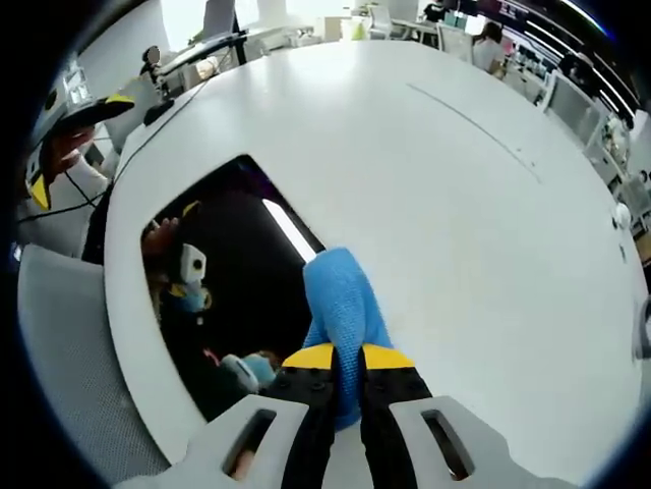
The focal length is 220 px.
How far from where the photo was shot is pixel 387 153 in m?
0.204

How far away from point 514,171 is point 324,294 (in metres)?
0.295

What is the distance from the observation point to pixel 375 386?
0.067 m

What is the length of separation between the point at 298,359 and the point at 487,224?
195 mm

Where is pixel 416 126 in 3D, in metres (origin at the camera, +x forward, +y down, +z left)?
(0.229, -0.155, -0.102)

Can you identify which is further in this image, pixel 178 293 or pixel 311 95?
pixel 311 95

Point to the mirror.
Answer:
(234, 265)

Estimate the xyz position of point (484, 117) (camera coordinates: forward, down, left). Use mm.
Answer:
(265, -237, -267)

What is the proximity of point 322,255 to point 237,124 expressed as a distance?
242mm

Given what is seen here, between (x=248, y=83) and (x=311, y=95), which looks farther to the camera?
(x=248, y=83)

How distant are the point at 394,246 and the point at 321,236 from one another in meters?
0.055

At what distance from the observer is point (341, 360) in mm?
97

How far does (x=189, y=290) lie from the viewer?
5.56 inches

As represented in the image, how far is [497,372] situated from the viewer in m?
0.113

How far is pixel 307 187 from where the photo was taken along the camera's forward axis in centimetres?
18.4

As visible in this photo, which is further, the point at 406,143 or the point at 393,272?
the point at 406,143

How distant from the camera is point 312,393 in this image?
0.063 m

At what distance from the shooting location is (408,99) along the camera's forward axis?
0.871 ft
